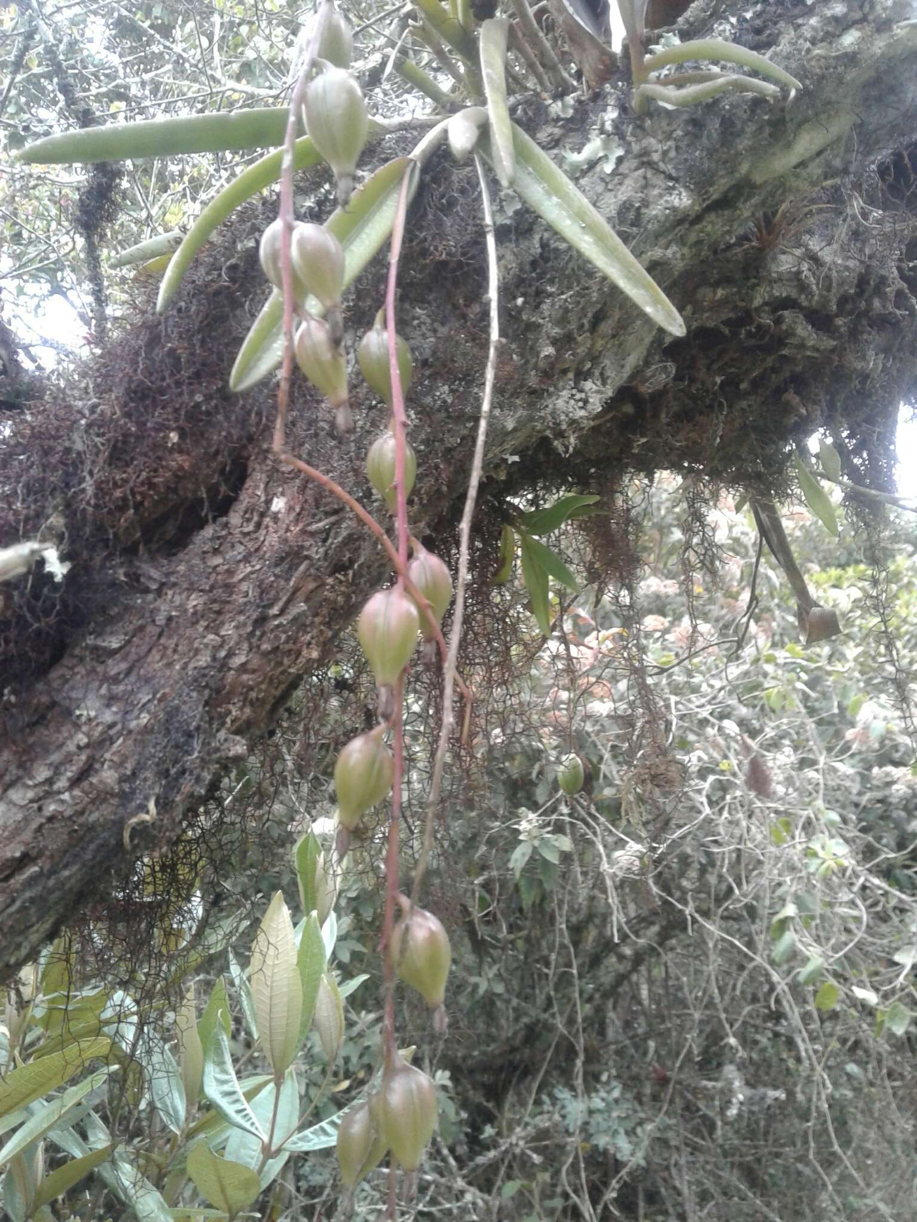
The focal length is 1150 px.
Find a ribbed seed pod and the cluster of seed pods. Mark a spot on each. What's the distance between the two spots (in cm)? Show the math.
Ribbed seed pod: pixel (338, 123), depth ~ 31.4 cm
Cluster of seed pods: pixel (388, 608), depth ~ 28.9 cm
Gap in the image plane ~ 13.4 cm
Depth gap = 31.4 - 28.9 = 2.5 cm
Total distance = sqrt(gap in the image plane**2 + depth gap**2) = sqrt(13.4**2 + 2.5**2) = 13.6 cm
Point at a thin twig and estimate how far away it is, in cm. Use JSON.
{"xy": [466, 538], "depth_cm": 29.8}
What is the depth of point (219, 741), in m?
0.452
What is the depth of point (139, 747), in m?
0.441
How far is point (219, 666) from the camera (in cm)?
45.5
